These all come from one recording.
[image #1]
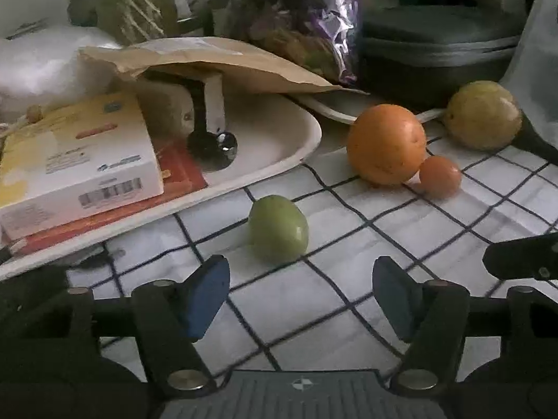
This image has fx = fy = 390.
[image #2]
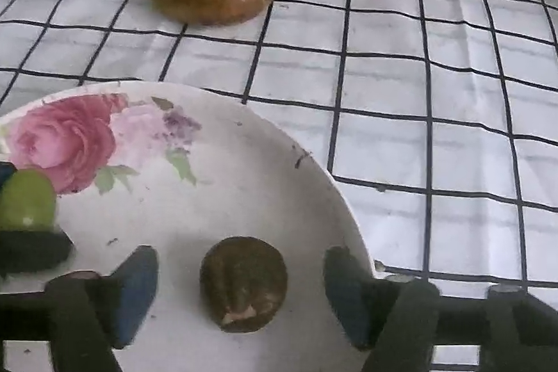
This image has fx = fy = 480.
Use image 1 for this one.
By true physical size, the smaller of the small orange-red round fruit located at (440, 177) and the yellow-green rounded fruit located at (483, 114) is the small orange-red round fruit.
